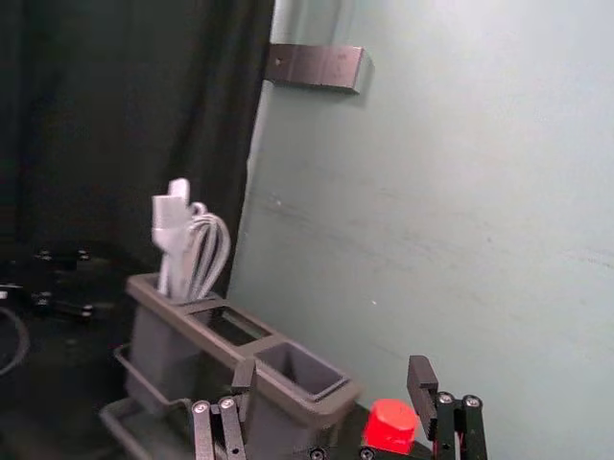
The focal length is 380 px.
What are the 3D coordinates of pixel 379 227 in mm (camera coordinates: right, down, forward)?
(160, -7, 827)

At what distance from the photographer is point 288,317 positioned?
983 mm

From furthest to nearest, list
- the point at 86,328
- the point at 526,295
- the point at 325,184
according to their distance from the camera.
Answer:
the point at 325,184 → the point at 526,295 → the point at 86,328

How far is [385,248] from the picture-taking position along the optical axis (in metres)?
0.822

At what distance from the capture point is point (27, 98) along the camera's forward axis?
2.245 feet

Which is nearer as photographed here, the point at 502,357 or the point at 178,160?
the point at 502,357

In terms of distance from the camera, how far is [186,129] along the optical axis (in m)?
0.885

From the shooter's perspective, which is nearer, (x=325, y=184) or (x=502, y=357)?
(x=502, y=357)

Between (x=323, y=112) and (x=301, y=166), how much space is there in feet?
0.453

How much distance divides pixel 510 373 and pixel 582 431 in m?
0.132

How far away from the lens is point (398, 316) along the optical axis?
0.811 m

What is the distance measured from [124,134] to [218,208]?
28.6cm

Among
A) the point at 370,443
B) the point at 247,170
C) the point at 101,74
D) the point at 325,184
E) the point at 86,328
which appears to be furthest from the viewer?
the point at 247,170

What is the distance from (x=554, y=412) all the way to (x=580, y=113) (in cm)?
51.5

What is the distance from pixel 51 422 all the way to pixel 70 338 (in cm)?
15.4

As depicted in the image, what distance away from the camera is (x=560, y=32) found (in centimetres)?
62.6

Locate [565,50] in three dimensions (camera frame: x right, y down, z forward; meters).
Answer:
(0.432, -0.301, 0.623)

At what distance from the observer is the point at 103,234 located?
85.4cm

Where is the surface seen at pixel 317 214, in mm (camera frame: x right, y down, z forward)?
(26, -41, 917)

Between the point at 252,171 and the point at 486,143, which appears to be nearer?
the point at 486,143

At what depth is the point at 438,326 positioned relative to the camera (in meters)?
0.764

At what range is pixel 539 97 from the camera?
647mm

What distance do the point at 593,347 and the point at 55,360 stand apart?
0.801m
